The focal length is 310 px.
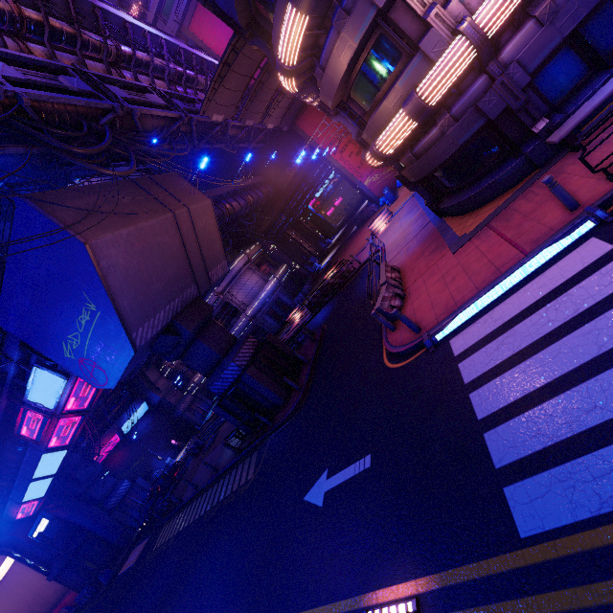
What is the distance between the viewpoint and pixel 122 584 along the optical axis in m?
21.2

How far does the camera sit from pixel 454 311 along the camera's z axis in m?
8.76

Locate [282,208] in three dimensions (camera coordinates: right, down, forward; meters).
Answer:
(-3.26, -13.11, 40.94)

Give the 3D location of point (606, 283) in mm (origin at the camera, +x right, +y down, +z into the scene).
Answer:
(5518, -431, 5633)

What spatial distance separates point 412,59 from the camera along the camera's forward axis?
31.4 ft

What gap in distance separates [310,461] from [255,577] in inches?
134

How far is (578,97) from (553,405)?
394 inches

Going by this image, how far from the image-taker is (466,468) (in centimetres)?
555

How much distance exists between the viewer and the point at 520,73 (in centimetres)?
904

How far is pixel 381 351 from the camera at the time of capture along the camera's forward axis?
37.5ft

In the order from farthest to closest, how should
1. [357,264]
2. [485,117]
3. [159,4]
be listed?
[159,4] > [357,264] > [485,117]

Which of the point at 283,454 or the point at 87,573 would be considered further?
the point at 87,573

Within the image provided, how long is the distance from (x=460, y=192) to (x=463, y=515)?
11.6 metres

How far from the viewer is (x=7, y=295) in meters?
13.4

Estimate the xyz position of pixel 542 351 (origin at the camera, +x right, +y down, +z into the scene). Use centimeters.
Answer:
(448, 86, 581)

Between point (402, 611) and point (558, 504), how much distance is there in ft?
9.64

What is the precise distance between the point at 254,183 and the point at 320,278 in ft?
42.5

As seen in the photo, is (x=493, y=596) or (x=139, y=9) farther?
(x=139, y=9)

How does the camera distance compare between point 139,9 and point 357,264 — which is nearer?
point 357,264

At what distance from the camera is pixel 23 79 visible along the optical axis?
9.90 m

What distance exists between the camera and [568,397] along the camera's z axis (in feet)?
16.0

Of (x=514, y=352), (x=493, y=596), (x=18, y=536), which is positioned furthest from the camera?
(x=18, y=536)

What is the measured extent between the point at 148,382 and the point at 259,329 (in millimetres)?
16857
